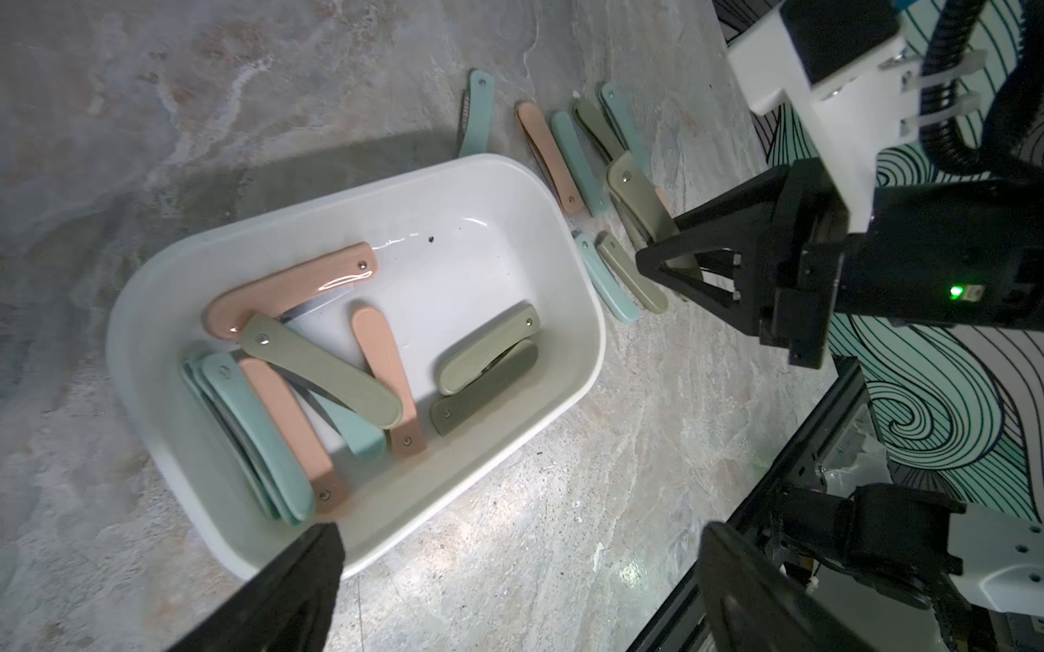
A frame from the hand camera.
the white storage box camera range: 27 centimeters
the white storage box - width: 16 centimeters
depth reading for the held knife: 24 centimeters
